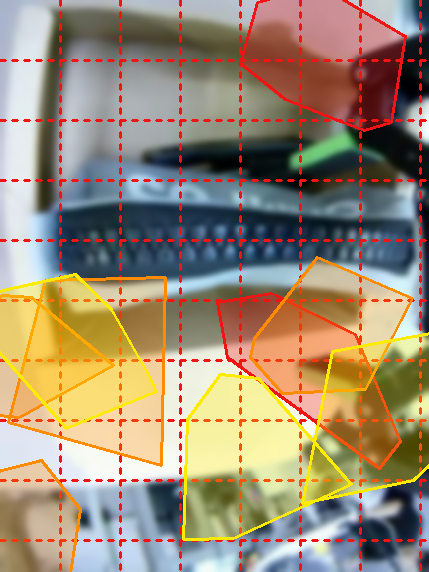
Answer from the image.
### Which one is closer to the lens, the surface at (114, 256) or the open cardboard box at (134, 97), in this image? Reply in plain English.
Pretty sure it's the surface at (114, 256).

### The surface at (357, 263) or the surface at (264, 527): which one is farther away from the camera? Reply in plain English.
My answer is the surface at (264, 527).

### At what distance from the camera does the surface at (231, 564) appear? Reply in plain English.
I'd say 1.227 m.

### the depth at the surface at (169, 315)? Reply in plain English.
About 0.224 m from the camera.

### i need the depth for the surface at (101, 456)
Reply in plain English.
I'd estimate 0.226 m.

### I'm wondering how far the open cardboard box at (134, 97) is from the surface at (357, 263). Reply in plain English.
0.173 m or so.

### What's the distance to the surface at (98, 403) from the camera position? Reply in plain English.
The camera is 0.190 m from the surface at (98, 403).

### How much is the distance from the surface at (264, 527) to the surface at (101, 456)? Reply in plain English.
About 1.666 m, straight-line.

